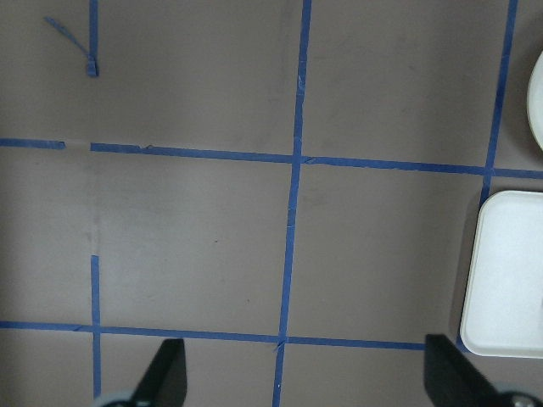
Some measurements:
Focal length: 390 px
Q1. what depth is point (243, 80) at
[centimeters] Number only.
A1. 46.7

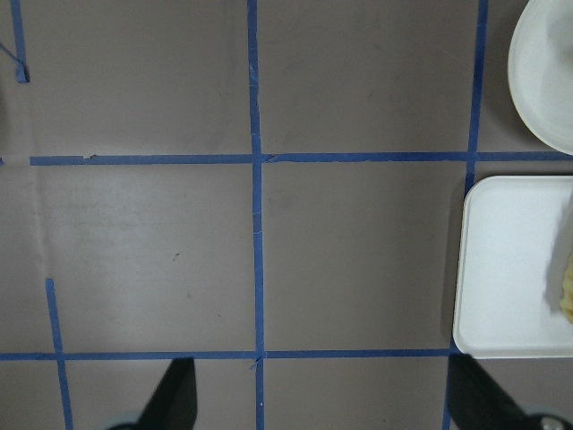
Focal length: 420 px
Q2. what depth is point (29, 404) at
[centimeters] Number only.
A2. 52.6

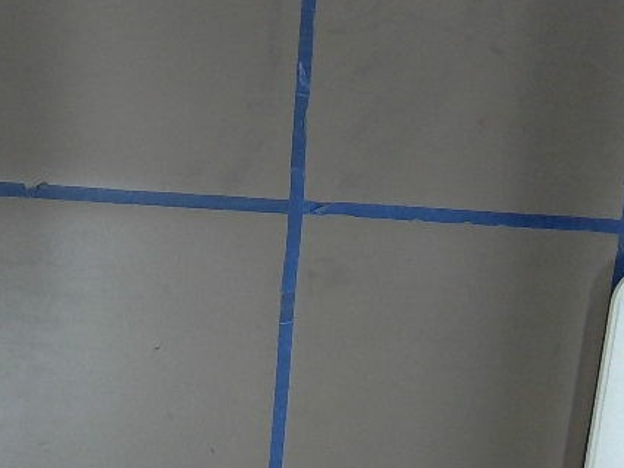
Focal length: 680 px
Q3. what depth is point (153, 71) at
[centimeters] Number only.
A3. 46.9

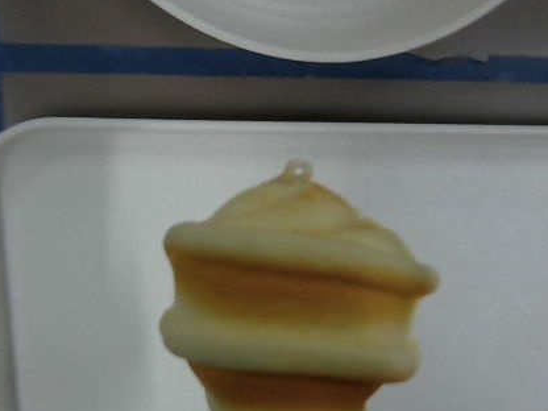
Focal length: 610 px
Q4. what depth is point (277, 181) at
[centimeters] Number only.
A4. 14.9

